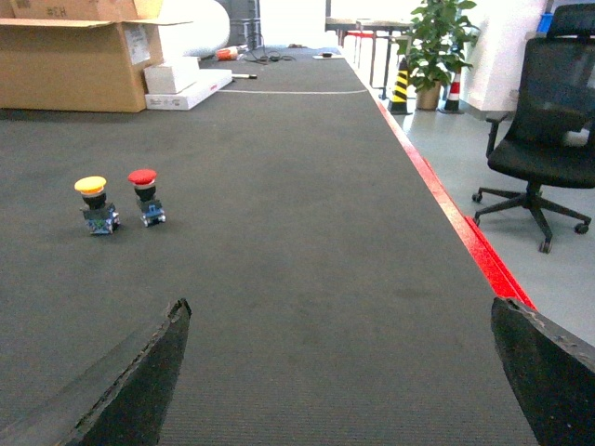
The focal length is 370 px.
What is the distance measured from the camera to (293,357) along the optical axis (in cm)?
35.5

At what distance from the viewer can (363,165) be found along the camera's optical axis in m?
0.80

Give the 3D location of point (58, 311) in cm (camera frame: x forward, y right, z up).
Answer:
(40.3, -26.5, -8.8)

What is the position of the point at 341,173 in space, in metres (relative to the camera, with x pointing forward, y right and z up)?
(0.760, 0.078, 0.117)

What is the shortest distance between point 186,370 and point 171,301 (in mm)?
100

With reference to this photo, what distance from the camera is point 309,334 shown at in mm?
378

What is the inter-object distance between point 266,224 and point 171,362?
485 mm

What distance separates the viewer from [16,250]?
0.50m

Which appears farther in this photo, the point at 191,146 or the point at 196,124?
the point at 196,124

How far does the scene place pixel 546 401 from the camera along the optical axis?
79 millimetres

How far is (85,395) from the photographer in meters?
0.07

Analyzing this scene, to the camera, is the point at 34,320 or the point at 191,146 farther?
the point at 191,146

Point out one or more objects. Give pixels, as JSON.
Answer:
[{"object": "office chair", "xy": [544, 121]}]

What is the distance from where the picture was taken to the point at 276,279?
45.4 centimetres

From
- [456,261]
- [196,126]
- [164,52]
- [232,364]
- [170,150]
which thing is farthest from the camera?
[164,52]

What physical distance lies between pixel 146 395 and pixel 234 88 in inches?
61.94

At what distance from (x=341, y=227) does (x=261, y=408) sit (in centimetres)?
31.6

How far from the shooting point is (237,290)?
436 millimetres
